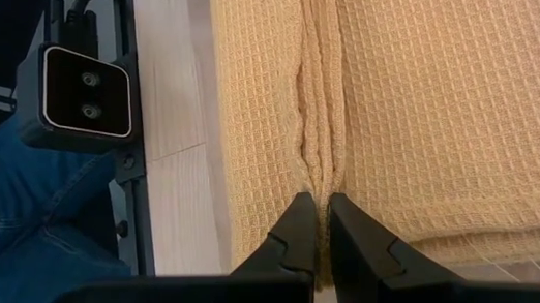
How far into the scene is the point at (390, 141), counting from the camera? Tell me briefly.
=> Roughly 11.7cm from the viewpoint.
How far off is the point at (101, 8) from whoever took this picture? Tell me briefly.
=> It's roughly 23.1cm from the lens.
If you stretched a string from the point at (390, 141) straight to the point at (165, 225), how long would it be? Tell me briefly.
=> roughly 12.5cm
